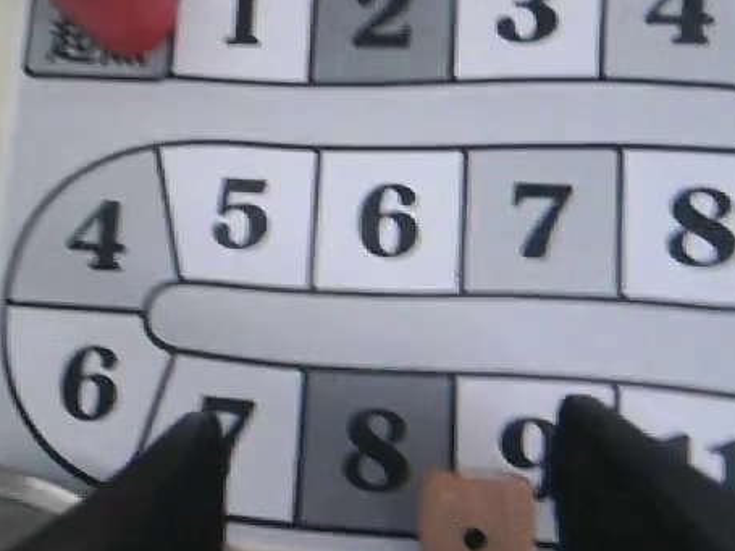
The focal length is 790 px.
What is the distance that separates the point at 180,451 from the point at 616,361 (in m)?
0.15

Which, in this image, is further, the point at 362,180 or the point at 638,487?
the point at 362,180

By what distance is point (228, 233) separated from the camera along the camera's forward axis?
25.8cm

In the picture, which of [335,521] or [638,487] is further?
[335,521]

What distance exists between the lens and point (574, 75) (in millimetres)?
249

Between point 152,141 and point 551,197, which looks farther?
point 152,141

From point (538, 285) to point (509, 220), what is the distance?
0.02 metres

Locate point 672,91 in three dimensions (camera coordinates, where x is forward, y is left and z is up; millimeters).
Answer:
(245, -93, 56)

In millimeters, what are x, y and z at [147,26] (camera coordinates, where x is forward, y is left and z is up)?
(258, 71, 81)

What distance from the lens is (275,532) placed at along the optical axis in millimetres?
242

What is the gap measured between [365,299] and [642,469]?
5.74 inches

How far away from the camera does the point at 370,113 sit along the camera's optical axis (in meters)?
0.26

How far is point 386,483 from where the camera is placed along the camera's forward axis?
0.786 feet

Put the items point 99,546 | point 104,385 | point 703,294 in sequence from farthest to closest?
point 104,385
point 703,294
point 99,546

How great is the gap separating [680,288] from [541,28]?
0.299 ft

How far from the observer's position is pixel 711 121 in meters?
0.24

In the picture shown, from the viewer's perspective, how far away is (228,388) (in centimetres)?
25.1

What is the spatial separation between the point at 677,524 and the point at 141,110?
221 mm

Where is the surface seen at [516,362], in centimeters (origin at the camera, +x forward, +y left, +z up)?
(24.0, -4.5, -2.6)

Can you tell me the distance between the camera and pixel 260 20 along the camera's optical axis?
0.27m

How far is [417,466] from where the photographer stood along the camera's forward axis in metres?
0.24

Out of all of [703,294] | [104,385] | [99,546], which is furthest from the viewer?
[104,385]

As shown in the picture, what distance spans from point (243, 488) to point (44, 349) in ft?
0.27
